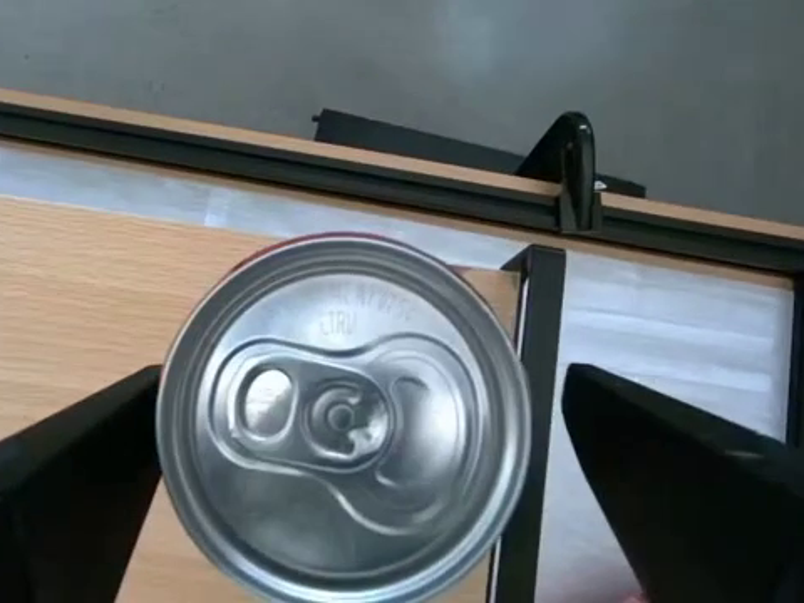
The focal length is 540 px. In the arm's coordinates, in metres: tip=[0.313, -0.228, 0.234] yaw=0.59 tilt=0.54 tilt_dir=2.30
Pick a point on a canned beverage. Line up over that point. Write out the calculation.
Canned beverage: at (345, 399)
Spot straight below the gripper: (375, 393)
Offset right in the picture ≈ -0.006 m
Offset up in the picture ≈ -0.001 m
Picture right, in the arm's axes = (cos(yaw), sin(yaw)) = (cos(0.59), sin(0.59)) = (0.831, 0.556)
Picture up, in the arm's axes = (-sin(yaw), cos(yaw)) = (-0.556, 0.831)
Move = offset right × picture right + offset up × picture up = -0.006 × (0.831, 0.556) + (-0.001) × (-0.556, 0.831) = (-0.004, -0.004) m
Target = tip + move = (0.313, -0.228) + (-0.004, -0.004) = (0.309, -0.232) m
Length of the move = √((-0.004)² + (-0.004)²) = 0.006 m
Already lined up (within 0.02 m)? 0.006 < 0.02, so yes
